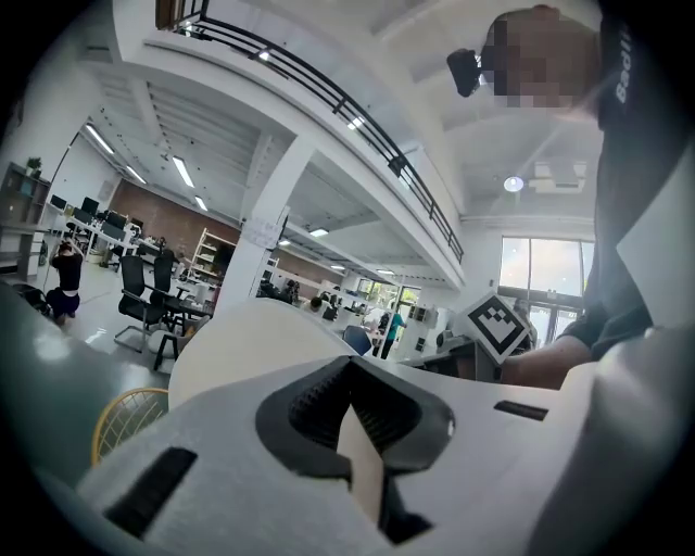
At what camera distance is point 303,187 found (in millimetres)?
2451

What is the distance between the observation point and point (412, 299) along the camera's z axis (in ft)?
17.477

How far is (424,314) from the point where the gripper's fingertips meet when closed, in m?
5.089

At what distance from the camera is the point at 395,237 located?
3.209 meters

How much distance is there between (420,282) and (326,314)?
408.3 cm

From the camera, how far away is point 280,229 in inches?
48.70

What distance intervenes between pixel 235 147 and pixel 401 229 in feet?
9.045

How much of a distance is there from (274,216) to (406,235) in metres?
1.943

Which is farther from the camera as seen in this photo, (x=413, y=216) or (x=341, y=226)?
(x=341, y=226)

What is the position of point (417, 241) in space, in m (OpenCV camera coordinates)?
(1.112, -0.563, 2.490)

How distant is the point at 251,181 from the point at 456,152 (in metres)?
4.729

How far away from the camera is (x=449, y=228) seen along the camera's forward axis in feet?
11.990

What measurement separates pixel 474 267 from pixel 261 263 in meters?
5.340

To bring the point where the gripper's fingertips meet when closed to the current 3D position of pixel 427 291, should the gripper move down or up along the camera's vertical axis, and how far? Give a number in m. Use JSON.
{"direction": "down", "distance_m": 0.436}

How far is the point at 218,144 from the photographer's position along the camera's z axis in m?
1.658

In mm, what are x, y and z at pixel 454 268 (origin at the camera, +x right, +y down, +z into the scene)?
(2580, -190, 3580)

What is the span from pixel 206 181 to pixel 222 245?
247.5cm

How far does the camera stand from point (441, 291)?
4682 millimetres

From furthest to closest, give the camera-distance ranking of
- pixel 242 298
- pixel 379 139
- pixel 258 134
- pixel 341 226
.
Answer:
pixel 341 226, pixel 379 139, pixel 258 134, pixel 242 298

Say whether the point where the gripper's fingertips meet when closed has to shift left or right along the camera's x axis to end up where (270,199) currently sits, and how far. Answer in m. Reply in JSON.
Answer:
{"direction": "left", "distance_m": 0.622}

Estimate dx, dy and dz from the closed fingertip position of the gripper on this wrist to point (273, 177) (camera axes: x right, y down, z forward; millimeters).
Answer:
(-613, -853, 1026)

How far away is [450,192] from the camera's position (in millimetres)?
3956

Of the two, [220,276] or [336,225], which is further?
[220,276]

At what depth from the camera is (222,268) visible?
15.920 feet

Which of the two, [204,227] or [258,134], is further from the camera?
[204,227]

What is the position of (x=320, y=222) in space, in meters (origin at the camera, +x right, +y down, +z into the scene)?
(-0.621, -1.238, 3.580)

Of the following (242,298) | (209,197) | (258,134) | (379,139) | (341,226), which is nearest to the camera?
(242,298)
